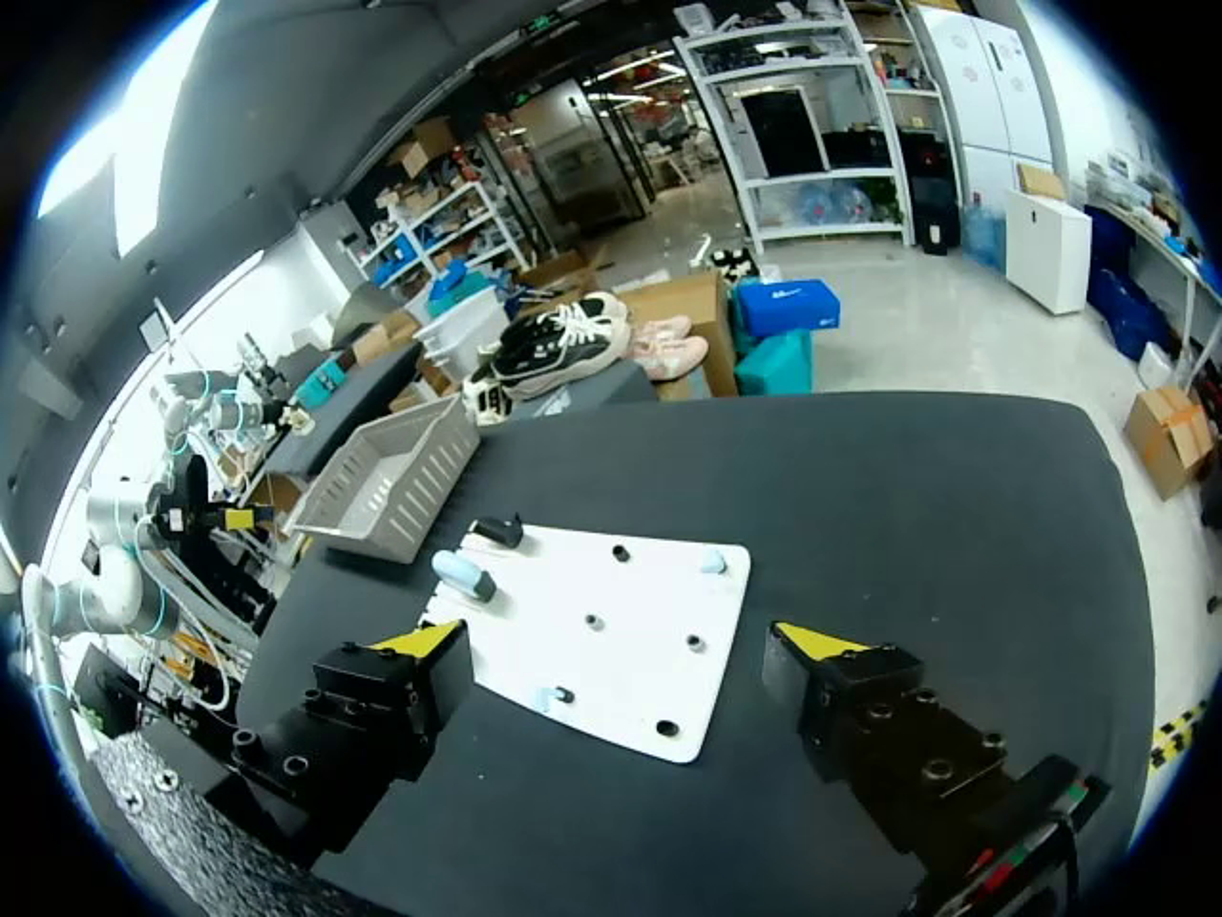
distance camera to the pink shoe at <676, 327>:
97.9 cm.
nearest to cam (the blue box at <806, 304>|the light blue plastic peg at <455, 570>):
The light blue plastic peg.
